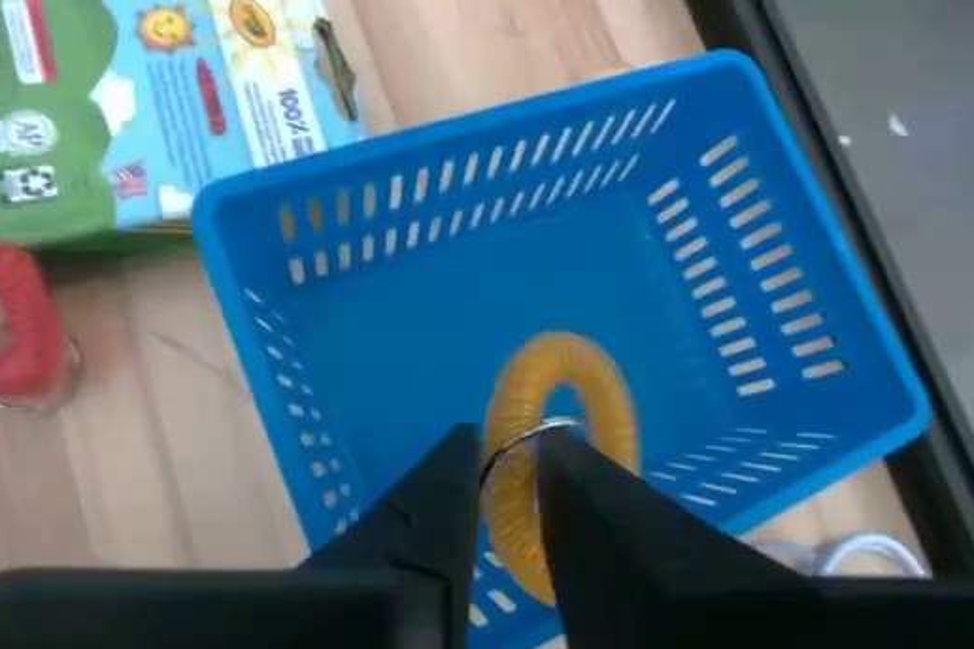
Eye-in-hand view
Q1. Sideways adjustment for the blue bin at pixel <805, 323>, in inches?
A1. right 3.5 inches

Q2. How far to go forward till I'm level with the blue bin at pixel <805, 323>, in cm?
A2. 7.0 centimetres

